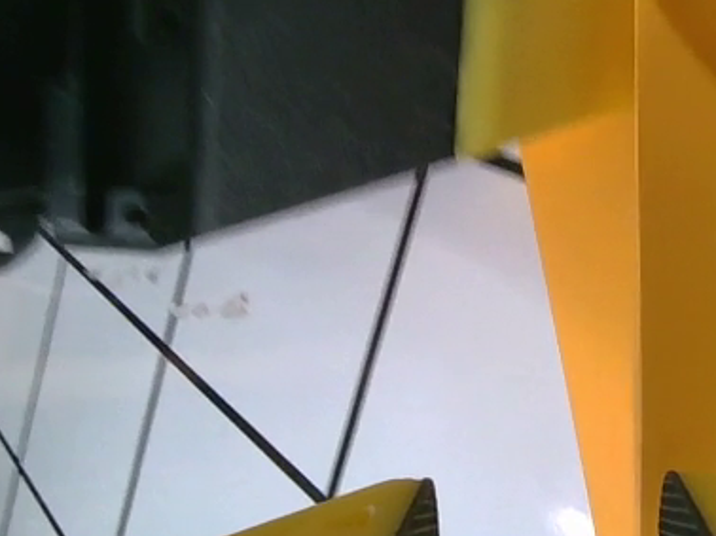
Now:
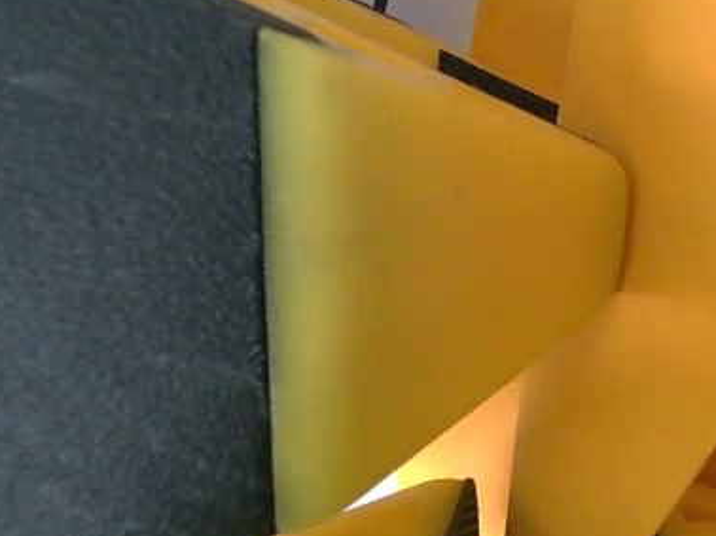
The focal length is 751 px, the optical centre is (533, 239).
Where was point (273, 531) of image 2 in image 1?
on the gripper
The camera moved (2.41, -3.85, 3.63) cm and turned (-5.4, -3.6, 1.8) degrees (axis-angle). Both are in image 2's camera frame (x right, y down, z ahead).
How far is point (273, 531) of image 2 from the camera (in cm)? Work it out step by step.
Same point in image 1: it moves with the camera, so can't triangulate
Depth ≈ 5.4 cm
